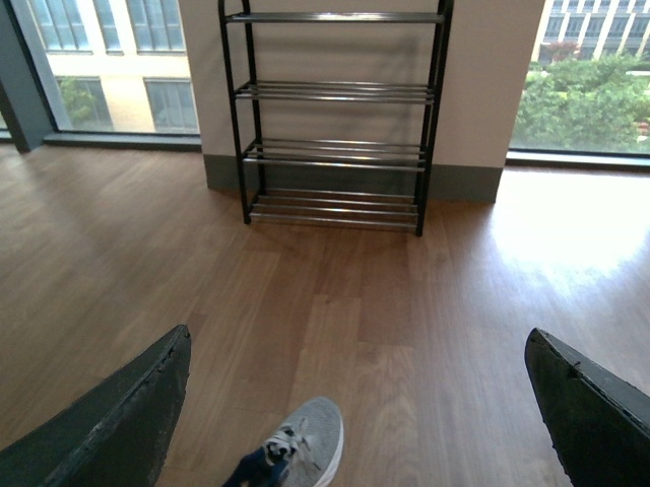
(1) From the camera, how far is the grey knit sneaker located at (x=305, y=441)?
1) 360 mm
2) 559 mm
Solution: 2
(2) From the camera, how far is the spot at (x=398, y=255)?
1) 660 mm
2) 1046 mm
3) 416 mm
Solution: 2
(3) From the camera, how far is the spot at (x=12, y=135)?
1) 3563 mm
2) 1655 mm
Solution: 2
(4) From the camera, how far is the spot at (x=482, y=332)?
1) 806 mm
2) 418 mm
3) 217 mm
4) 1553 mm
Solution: 1
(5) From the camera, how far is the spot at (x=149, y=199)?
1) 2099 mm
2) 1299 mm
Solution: 2
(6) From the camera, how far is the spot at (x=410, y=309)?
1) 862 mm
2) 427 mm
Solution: 1
